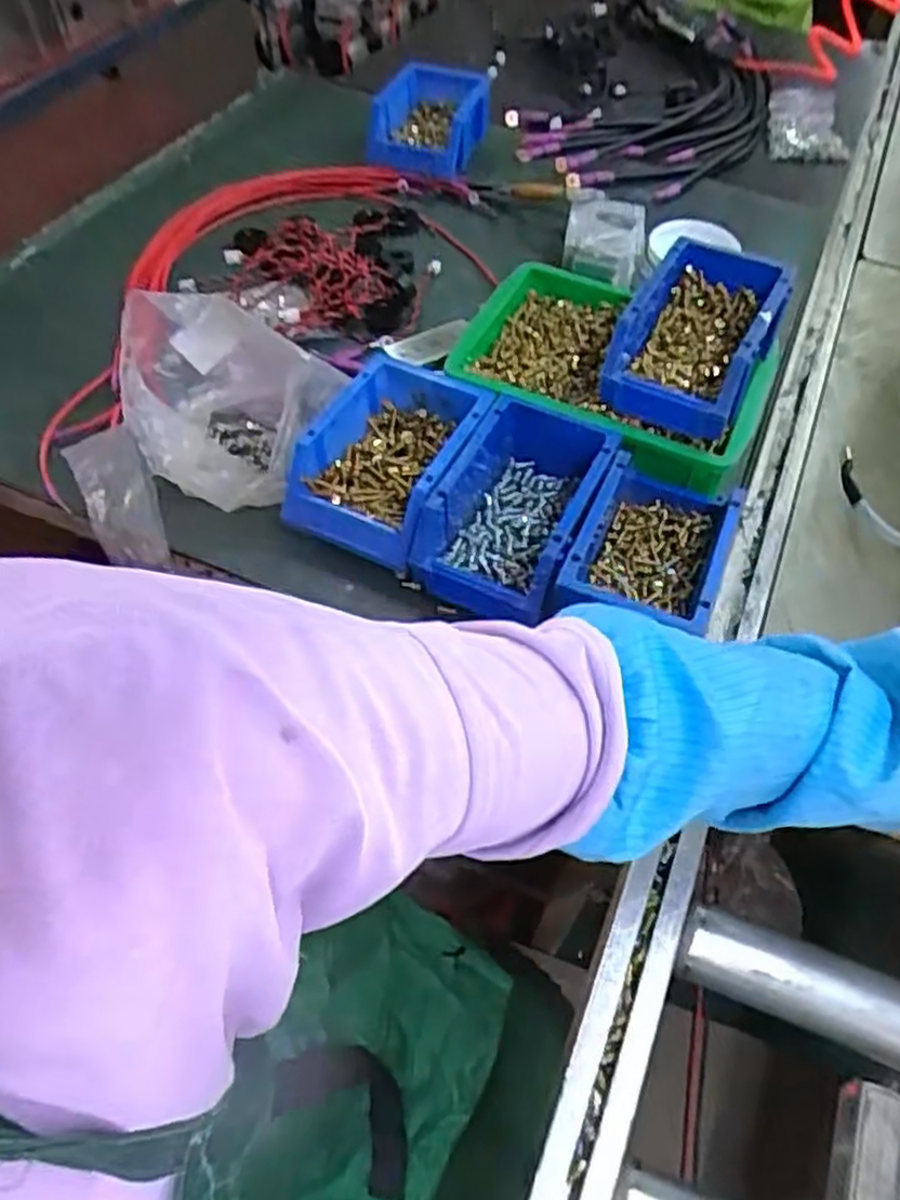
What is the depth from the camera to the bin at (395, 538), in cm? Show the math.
Edge pixels: (423, 367), (335, 545)
Actual size parallel to the image plane ≈ 15.6 cm
Size in pixels = sqrt((423 - 335)^2 + (545 - 367)^2) = 199 px
Focal length ≈ 770 px
Distance = focal length * actual size / size in pixels = 770 * 15.6 / 199 = 60.4 cm
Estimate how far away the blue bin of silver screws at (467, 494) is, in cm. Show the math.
Edge pixels: (547, 412), (459, 611)
Actual size parallel to the image plane ≈ 16.7 cm
Size in pixels = sqrt((547 - 459)^2 + (611 - 412)^2) = 218 px
Distance = focal length * actual size / size in pixels = 770 * 16.7 / 218 = 59.0 cm
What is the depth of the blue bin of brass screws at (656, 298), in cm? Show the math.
Edge pixels: (728, 251), (655, 426)
Actual size parallel to the image plane ≈ 15.1 cm
Size in pixels = sqrt((728 - 655)^2 + (426 - 251)^2) = 190 px
Distance = focal length * actual size / size in pixels = 770 * 15.1 / 190 = 61.2 cm
